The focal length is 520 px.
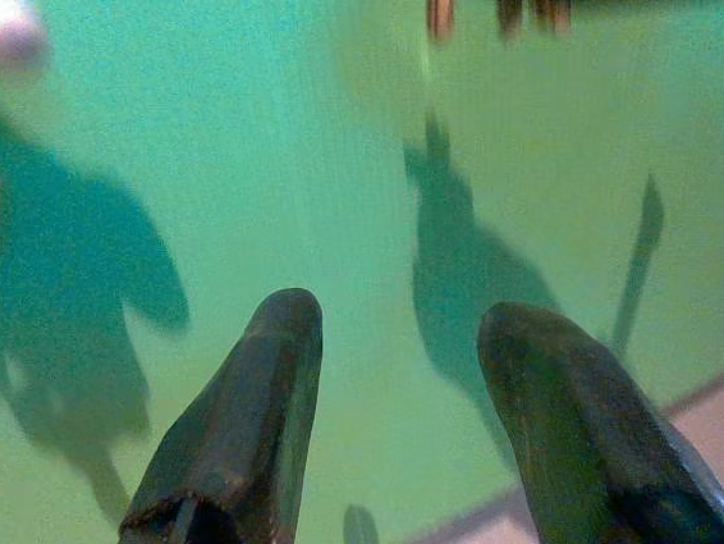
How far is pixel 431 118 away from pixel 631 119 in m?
0.078

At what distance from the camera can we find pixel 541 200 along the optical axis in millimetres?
176

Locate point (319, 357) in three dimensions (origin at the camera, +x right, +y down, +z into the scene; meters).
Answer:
(-0.008, 0.016, 0.097)

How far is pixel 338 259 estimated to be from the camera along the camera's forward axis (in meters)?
0.154

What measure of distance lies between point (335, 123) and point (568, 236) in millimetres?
103

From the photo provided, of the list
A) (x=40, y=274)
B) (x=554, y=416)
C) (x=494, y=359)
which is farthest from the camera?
(x=40, y=274)

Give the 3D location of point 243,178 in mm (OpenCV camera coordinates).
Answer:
(-29, -23, 130)

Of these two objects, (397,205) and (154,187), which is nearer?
(154,187)

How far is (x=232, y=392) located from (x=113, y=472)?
11.2cm

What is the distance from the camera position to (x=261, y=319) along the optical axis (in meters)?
0.087

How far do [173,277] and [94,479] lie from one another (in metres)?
0.069

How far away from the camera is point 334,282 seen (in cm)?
15.7

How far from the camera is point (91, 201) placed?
11.6cm

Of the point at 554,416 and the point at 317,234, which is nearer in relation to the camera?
the point at 554,416

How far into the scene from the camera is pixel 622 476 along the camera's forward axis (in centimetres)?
5.9

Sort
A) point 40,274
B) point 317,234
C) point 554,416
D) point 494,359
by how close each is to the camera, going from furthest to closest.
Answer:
point 317,234
point 40,274
point 494,359
point 554,416

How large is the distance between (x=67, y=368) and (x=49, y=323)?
0.047 ft

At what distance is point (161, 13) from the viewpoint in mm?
106

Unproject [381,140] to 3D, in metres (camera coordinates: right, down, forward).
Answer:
(0.005, -0.035, 0.141)

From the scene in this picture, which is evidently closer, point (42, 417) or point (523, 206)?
point (42, 417)

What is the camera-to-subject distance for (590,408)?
0.065 m

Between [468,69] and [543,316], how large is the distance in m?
0.081

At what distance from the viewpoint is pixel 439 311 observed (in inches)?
7.11
